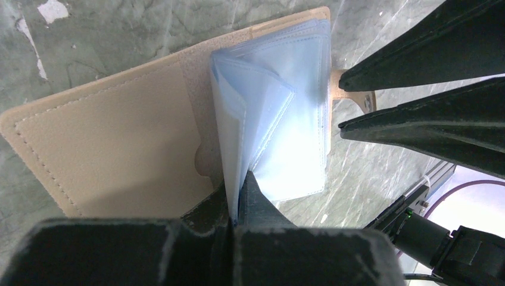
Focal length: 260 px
[request] The beige wallet located at (114, 142), relative to the gripper: left side or right side?
[reply] left
